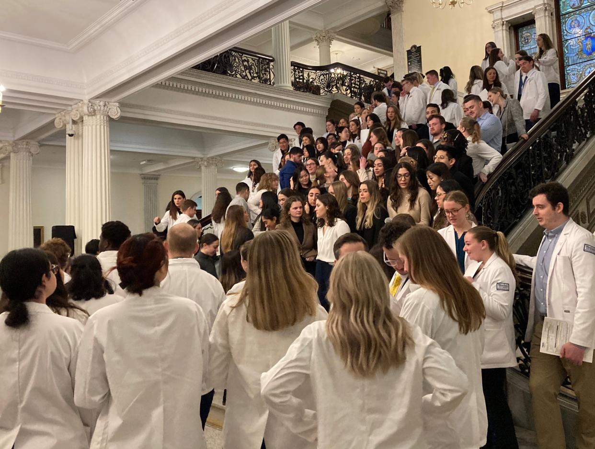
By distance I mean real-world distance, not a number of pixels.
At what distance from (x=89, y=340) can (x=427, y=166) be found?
182 inches

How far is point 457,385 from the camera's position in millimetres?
1894

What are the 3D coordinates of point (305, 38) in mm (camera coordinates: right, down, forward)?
(270, -6357, 18719)

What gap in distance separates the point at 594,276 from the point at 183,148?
14754 mm

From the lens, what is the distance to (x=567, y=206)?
11.7ft

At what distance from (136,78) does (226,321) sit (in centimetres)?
788

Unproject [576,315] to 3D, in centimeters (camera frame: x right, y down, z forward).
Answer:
(165, 54, 325)

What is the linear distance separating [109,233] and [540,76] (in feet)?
23.2

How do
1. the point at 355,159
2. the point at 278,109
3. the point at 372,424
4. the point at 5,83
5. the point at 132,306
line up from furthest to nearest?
the point at 278,109 > the point at 5,83 > the point at 355,159 > the point at 132,306 > the point at 372,424

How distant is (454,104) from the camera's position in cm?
830

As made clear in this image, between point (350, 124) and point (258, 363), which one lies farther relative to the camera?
point (350, 124)

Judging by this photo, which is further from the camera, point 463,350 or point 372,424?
point 463,350

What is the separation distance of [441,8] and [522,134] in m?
10.2

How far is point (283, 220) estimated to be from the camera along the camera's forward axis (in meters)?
6.31

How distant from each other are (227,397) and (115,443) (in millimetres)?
543

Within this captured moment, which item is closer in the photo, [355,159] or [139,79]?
[355,159]

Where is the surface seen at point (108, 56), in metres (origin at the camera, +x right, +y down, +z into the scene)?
(-3.29, -2.93, 9.58)

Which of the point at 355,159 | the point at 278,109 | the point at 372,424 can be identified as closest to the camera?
the point at 372,424

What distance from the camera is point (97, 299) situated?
9.87 feet

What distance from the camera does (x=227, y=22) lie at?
7.39 meters

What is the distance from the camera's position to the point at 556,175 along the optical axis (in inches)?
259

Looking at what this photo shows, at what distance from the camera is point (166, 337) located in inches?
91.4

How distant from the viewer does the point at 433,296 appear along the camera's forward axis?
7.79ft
